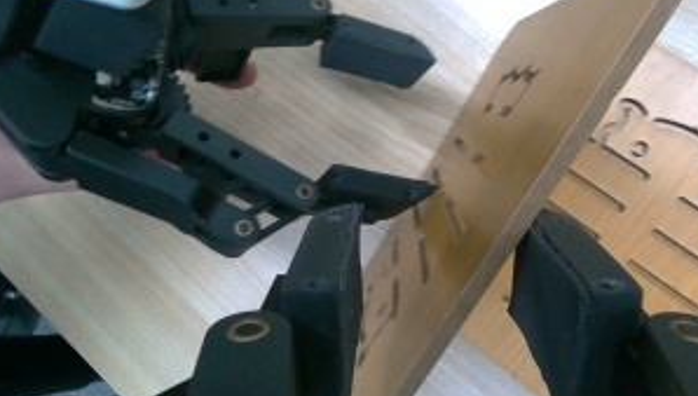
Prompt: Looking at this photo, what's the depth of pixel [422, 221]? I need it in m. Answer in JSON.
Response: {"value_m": 0.176}

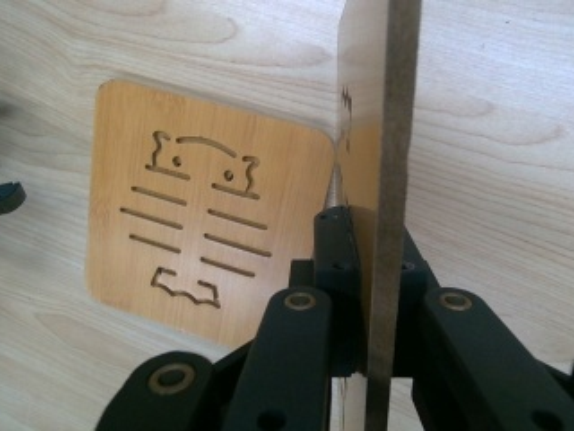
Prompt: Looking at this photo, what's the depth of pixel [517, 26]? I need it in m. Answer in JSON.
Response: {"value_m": 0.166}

